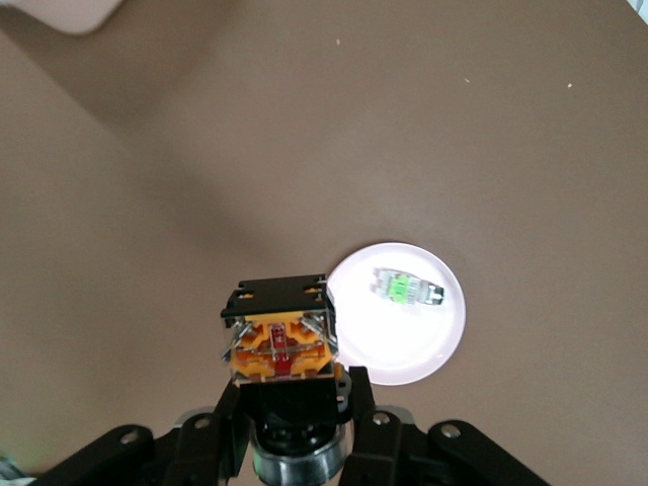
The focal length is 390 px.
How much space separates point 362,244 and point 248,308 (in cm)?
38.6

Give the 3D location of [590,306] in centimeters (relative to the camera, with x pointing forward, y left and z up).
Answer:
(50.9, -34.7, -8.1)

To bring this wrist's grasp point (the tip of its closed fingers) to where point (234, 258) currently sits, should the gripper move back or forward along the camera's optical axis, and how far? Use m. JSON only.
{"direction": "forward", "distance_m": 0.339}

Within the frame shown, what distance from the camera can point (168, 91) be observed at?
48.3 centimetres

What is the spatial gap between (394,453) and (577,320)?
20.51 inches

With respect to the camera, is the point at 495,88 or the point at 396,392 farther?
the point at 396,392

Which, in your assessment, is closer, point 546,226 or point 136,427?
point 136,427

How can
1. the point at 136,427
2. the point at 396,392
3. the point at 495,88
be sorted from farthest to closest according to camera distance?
the point at 396,392
the point at 495,88
the point at 136,427

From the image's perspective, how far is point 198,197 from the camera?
19.52 inches

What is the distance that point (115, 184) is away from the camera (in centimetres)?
49.4

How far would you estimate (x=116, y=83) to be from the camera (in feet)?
1.58

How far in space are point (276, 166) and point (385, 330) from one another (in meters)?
0.25

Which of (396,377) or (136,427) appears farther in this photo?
(396,377)

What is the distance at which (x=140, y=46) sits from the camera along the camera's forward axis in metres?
0.48

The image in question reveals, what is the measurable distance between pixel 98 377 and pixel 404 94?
1.776 ft

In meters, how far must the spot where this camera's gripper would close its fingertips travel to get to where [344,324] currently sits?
0.35

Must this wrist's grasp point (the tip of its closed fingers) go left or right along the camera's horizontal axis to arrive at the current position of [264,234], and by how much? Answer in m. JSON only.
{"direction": "left", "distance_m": 0.068}

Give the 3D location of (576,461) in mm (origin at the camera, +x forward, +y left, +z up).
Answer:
(529, -341, -295)

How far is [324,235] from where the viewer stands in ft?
1.64

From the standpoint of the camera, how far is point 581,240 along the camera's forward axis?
0.50 m

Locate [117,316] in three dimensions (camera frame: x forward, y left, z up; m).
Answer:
(0.510, 0.273, -0.094)

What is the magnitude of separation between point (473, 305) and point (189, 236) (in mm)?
377

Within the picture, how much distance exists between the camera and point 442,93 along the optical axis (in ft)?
1.59

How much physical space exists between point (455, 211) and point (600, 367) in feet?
0.95

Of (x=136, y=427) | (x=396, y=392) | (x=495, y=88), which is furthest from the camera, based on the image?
(x=396, y=392)

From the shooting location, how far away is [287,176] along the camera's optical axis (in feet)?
1.62

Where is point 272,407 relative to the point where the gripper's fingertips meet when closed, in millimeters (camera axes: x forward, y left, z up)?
(-39, 6, 8)
